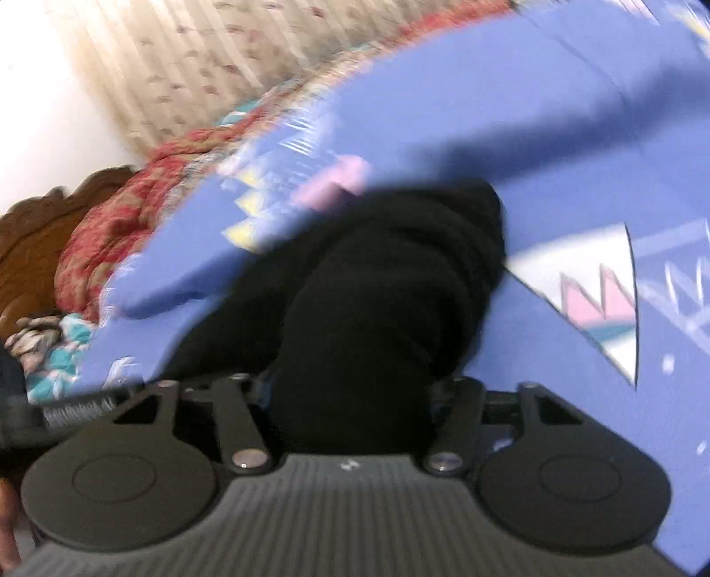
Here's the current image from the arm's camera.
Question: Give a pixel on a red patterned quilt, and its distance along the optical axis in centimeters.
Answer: (111,231), 65.9 centimeters

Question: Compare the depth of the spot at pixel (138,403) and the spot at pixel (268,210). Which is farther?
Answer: spot at pixel (268,210)

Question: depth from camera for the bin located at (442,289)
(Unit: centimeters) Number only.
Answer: Not visible

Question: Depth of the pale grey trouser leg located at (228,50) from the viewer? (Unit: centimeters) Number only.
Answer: No pale grey trouser leg visible

